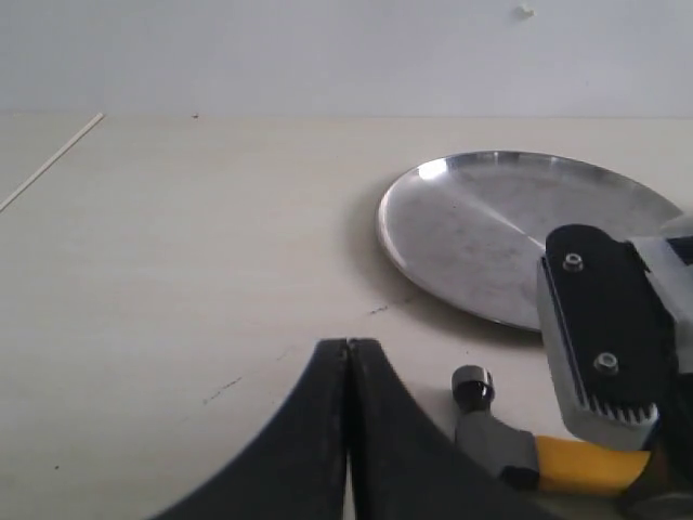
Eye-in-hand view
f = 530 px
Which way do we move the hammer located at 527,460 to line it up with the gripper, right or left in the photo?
Left.
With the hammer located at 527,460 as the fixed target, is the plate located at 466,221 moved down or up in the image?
Down.
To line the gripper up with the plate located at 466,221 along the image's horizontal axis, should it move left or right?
Right.
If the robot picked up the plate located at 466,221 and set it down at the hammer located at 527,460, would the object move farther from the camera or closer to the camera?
Closer.
